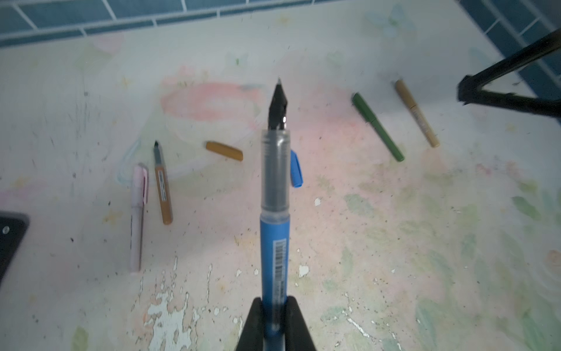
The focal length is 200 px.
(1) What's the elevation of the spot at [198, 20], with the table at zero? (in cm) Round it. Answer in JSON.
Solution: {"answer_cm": 0}
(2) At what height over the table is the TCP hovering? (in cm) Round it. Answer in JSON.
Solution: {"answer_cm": 17}
